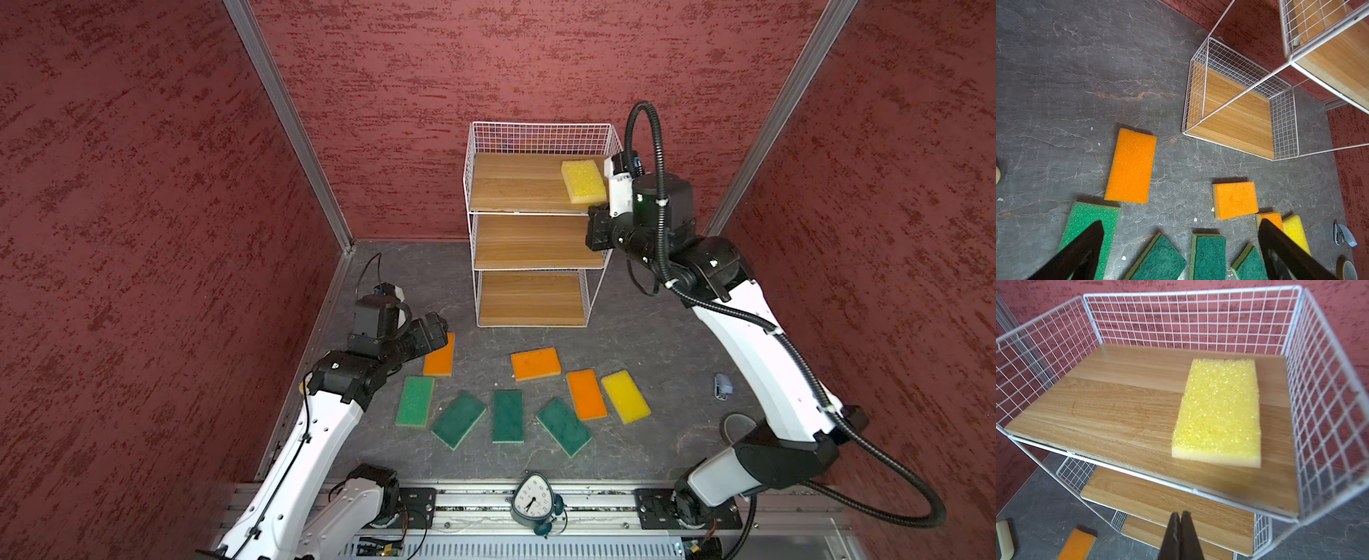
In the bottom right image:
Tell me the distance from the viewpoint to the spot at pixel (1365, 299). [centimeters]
That's 29.8 centimeters.
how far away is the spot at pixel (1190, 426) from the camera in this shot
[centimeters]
About 14.4 centimeters.
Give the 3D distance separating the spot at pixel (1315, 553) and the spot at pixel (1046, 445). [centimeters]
Somewhere around 58.8 centimeters.
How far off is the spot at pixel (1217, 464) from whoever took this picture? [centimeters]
That's 14.6 centimeters.
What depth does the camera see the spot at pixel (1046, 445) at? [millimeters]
Around 186 millimeters.
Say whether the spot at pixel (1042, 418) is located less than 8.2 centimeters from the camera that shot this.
no
